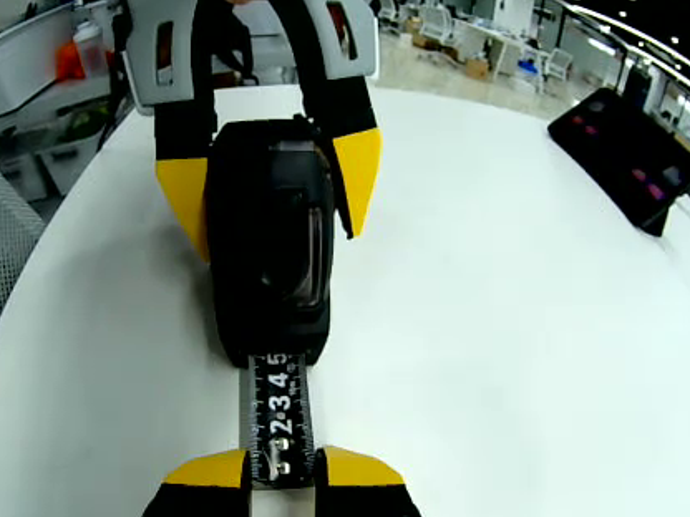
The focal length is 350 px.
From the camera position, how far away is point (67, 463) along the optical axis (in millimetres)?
93

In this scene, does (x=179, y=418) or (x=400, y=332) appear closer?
(x=179, y=418)

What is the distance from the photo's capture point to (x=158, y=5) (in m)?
0.094

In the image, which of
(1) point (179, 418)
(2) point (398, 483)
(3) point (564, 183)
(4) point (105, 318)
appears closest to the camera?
(2) point (398, 483)

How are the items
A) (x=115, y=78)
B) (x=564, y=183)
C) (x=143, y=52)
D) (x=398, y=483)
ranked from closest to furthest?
1. (x=398, y=483)
2. (x=143, y=52)
3. (x=564, y=183)
4. (x=115, y=78)

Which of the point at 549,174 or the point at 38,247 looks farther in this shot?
the point at 549,174

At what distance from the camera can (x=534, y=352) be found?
0.165 metres

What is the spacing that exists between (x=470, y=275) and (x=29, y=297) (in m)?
0.264

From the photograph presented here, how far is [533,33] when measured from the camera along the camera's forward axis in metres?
3.837

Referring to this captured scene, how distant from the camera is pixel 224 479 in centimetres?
7.3

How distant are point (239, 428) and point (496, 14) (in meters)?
5.628

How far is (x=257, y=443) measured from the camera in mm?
109

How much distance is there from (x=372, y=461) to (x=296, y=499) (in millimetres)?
41

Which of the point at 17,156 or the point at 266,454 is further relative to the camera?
the point at 17,156

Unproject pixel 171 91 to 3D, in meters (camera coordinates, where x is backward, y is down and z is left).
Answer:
(-0.111, -0.065, 0.063)

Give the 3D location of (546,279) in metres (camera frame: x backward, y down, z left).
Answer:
(-0.205, 0.012, -0.134)

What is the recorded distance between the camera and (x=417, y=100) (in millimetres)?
419

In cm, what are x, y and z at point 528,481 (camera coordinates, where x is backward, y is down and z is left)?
(-11.8, 9.5, -8.7)

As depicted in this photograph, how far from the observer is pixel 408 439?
12.9cm

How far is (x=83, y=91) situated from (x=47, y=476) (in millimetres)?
1138

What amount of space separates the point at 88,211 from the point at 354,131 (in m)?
0.202

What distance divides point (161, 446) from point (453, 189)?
24.8 cm

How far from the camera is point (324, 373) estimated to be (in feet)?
0.479
